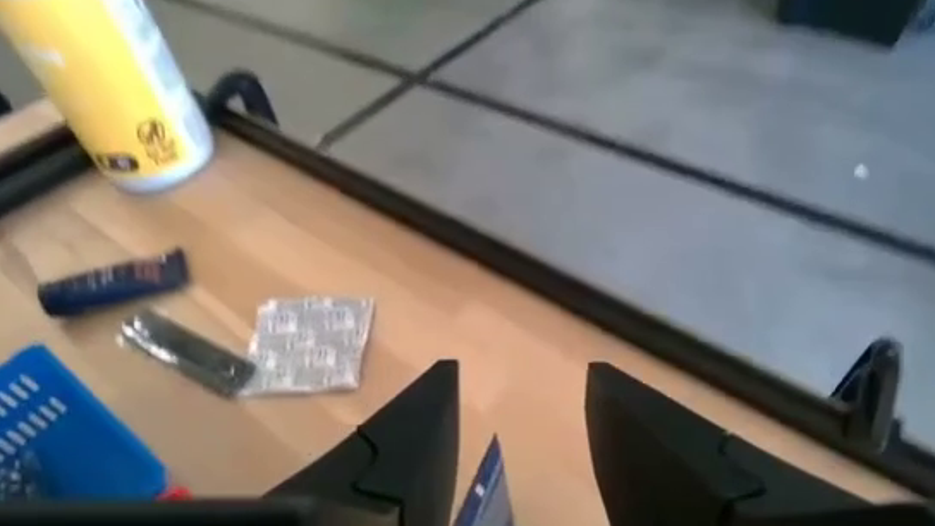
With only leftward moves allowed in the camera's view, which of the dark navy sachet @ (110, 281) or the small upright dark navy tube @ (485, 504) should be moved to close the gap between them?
The small upright dark navy tube
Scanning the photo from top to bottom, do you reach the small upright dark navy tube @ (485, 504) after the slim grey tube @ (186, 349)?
Yes
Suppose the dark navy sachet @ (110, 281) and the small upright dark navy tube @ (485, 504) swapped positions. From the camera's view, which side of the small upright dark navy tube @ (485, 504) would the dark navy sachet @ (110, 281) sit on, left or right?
Right
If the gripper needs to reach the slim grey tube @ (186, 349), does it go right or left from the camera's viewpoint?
Left
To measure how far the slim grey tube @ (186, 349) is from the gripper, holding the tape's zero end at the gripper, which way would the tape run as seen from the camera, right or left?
Left
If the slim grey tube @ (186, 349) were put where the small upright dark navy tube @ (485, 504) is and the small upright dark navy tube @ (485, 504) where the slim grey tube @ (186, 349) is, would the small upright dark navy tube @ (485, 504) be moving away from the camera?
Yes
